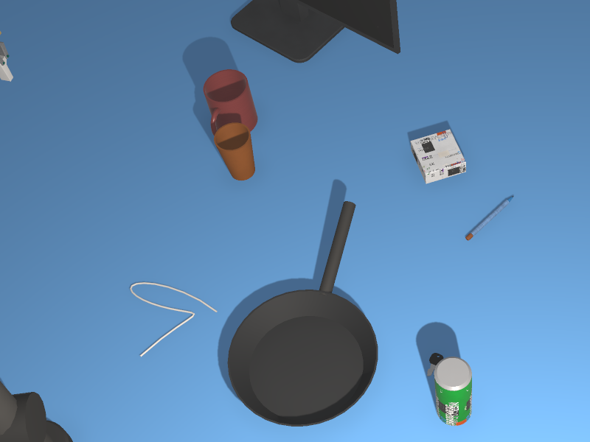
Query: Which of these is closer to the viewer: the can at [453, 390] or the pan at [305, 350]?
Result: The can.
Query: How far off is point [80, 309] from whoever took this picture?
Result: 5.4 feet.
Query: What's the distance to the cup at [239, 157] from the camera position?
Result: 5.5 feet.
Query: closer one? point [482, 48] / point [127, 419]
Result: Point [127, 419].
Query: How far do you reckon point [382, 12] is from the cup at [239, 157]?
Result: 1.2 feet.
Query: At what distance from the camera does the key at [434, 362] appear?
Result: 4.9 feet.
Query: Tell me how far into the scene point [252, 342] sits, measured from the camera.
Result: 5.1 feet.
